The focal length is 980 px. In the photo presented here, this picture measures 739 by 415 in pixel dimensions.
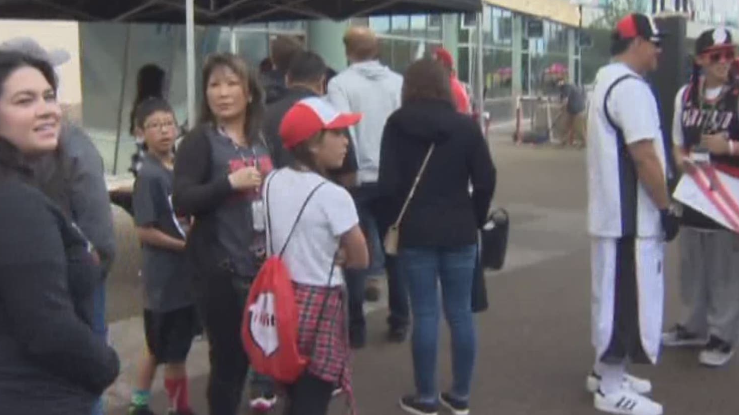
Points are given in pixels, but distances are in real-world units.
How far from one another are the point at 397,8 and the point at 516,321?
2843 mm

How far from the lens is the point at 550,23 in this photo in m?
34.3

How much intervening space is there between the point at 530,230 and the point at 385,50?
458 inches

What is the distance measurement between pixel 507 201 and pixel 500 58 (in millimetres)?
17198

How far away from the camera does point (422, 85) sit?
4.62 meters

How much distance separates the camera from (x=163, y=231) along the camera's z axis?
450cm

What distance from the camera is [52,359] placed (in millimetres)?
2225

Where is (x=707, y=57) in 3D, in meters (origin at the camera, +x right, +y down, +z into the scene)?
(1.92, -0.85, 5.55)

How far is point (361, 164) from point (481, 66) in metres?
1.98

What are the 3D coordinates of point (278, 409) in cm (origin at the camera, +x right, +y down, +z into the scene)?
(-47, 104, 506)

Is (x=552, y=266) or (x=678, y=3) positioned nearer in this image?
(x=552, y=266)

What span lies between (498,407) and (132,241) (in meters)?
4.45

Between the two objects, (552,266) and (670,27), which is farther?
(670,27)

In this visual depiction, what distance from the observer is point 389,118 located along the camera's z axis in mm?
4734

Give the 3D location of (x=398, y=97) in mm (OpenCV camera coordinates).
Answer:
(185, -706, 6298)

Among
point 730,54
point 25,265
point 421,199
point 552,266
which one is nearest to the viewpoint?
point 25,265

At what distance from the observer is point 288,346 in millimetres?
3484

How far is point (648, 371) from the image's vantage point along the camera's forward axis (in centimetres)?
563

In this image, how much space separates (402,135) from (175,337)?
4.64 feet

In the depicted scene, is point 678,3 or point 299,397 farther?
point 678,3

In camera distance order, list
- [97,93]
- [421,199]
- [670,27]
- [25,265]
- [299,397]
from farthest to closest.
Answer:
[97,93] > [670,27] > [421,199] > [299,397] > [25,265]

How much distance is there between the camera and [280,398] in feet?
17.1

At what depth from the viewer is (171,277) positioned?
4.46m
